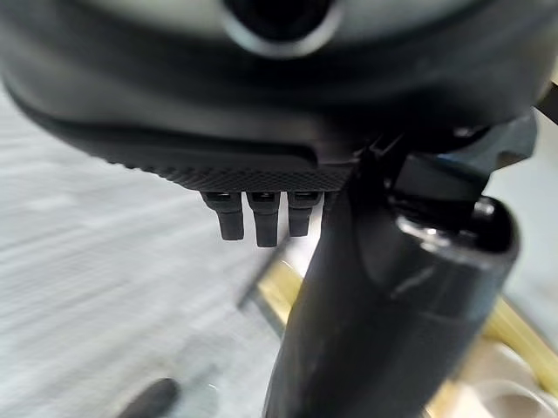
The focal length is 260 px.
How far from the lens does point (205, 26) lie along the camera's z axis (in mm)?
42

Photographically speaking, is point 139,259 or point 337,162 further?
point 139,259

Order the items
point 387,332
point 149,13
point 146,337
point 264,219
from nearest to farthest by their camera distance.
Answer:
1. point 149,13
2. point 387,332
3. point 264,219
4. point 146,337

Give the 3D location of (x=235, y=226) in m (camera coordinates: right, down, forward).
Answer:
(-0.034, 0.003, 0.167)

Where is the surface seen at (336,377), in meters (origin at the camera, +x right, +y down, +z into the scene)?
(0.012, 0.041, 0.070)

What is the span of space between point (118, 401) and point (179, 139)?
2.230 feet

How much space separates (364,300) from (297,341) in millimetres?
31

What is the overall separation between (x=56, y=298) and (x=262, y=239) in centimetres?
62.1

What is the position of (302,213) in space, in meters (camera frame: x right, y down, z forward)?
(0.007, -0.004, 0.155)

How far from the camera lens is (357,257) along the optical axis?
0.061 metres

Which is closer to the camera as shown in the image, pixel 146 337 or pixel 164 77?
pixel 164 77

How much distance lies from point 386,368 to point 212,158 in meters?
0.065

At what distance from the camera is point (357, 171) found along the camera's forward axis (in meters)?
0.064

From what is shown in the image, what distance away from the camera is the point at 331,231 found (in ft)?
0.226

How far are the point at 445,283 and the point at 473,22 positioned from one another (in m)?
0.045

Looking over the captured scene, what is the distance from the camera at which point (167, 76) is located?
4.8cm

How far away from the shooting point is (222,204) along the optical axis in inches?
5.30

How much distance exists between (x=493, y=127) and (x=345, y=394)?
0.239ft

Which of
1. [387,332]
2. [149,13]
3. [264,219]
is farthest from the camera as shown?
[264,219]

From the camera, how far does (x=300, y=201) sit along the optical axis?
13.4 centimetres

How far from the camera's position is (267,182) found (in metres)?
0.087

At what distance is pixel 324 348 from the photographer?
0.233 ft

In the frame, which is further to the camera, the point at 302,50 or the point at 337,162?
the point at 337,162
